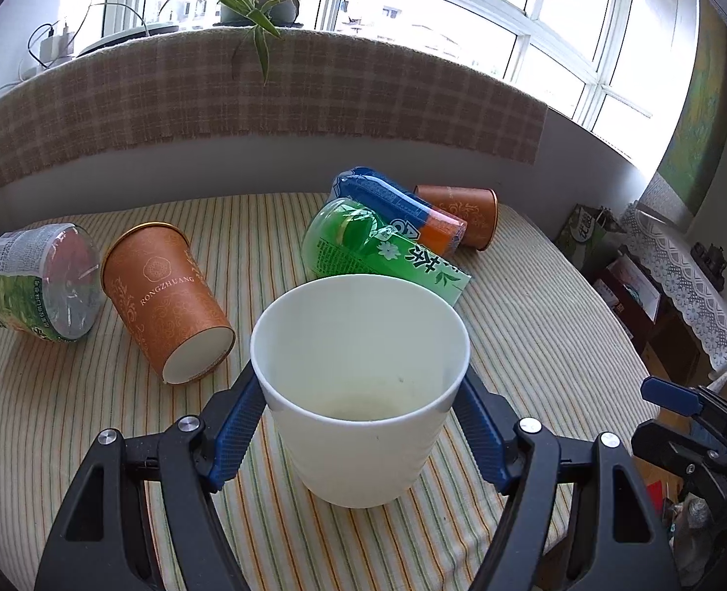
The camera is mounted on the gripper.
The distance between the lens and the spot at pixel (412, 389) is 0.138 m.
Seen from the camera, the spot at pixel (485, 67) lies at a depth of 1.013 m.
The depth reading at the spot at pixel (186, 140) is 0.276 m.
